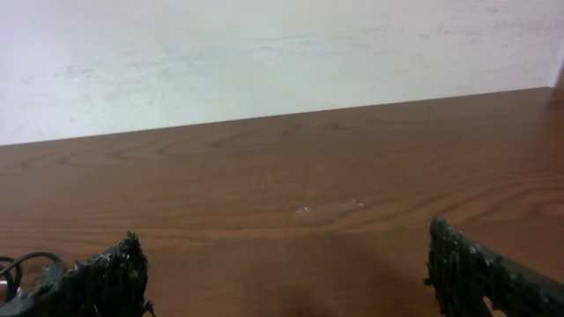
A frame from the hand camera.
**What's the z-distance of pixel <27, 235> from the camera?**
37.2 cm.

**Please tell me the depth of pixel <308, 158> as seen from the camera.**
45.4 cm.

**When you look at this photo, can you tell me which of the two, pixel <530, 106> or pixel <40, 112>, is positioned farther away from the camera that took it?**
Pixel <40, 112>.

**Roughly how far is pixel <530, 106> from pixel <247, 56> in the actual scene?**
53.5 cm.

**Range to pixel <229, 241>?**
32.4 cm.

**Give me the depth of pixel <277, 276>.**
27.7 cm.

